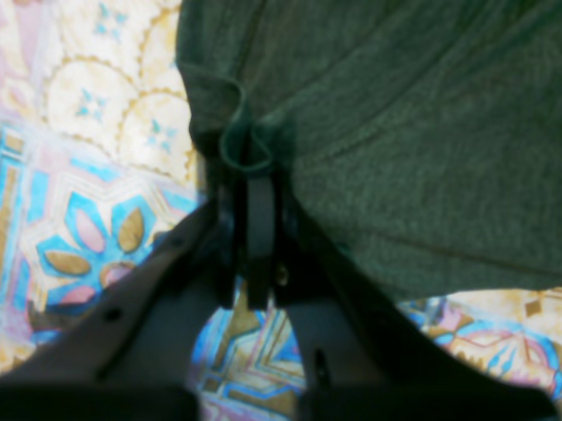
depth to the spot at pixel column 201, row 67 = 108mm
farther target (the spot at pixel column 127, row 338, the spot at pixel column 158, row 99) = The spot at pixel column 158, row 99
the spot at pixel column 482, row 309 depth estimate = 154mm
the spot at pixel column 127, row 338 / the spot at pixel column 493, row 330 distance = 168mm
